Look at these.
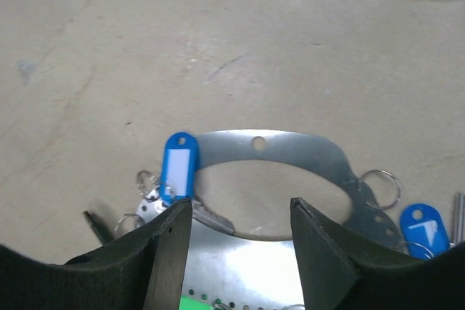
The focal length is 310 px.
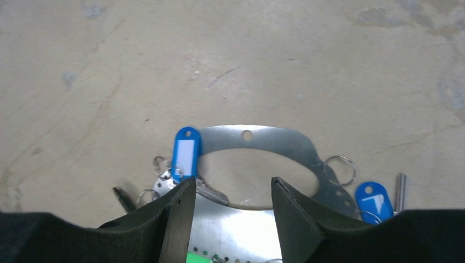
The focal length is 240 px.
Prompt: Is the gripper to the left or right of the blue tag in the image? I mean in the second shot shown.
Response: Left

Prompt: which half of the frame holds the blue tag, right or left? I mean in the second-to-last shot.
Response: Right

